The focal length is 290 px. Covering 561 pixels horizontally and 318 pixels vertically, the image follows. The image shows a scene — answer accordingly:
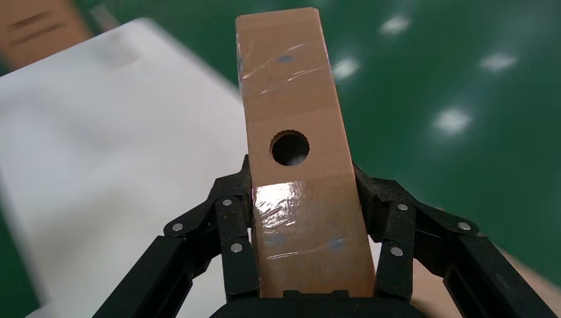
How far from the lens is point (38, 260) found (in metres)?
0.515

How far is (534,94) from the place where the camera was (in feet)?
1.424

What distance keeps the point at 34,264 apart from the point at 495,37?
91.2cm

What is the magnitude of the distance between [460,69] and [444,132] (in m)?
0.131

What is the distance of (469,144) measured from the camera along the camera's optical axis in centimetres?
40.7

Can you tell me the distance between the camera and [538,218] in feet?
1.150

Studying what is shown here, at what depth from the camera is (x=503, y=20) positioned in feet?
1.683

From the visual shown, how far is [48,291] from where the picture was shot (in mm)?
492

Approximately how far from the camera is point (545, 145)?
393 mm

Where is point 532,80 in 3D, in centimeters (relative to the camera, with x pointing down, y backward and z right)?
(-12.7, -44.6, 39.1)

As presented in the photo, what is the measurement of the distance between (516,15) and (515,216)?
393mm

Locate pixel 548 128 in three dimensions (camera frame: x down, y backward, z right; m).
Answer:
(-0.047, -0.404, 0.377)

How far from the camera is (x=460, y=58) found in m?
0.485

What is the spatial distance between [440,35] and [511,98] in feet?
0.553

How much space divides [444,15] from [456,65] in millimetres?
132

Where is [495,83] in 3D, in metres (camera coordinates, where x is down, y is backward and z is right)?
(-0.124, -0.451, 0.336)

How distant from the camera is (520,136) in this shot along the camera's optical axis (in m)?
0.404

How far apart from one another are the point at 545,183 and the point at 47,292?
2.558ft
